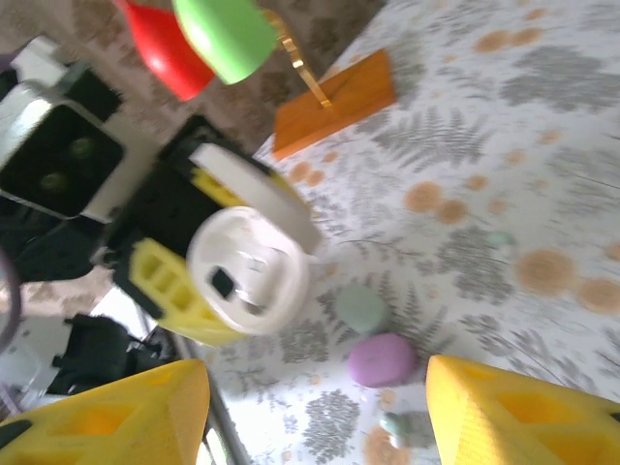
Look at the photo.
The camera is separated from the point at (470, 45) by 19.7 in.
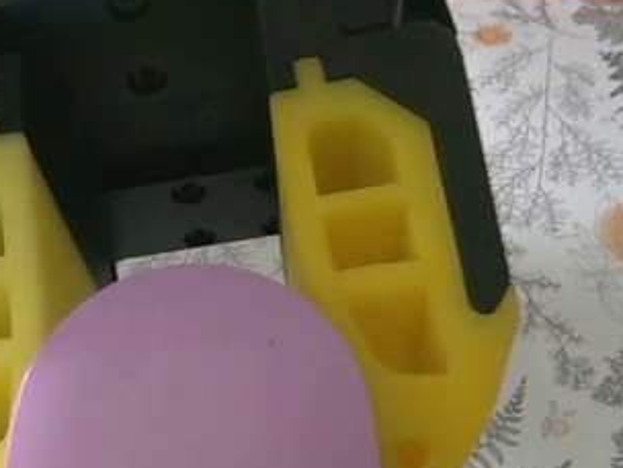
The camera is separated from the point at (568, 419) by 14.1 in.
